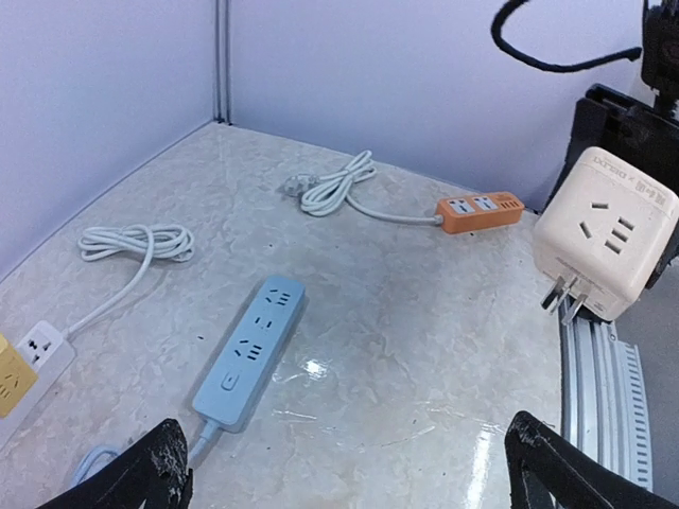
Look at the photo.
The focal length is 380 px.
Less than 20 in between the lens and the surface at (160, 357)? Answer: yep
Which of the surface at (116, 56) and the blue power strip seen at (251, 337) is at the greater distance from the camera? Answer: the surface at (116, 56)
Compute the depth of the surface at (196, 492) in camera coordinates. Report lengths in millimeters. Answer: 250 mm
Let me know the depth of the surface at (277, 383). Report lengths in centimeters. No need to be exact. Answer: 34 cm
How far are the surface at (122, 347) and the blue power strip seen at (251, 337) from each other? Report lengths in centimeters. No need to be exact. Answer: 15 cm
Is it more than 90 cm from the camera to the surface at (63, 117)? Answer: nope
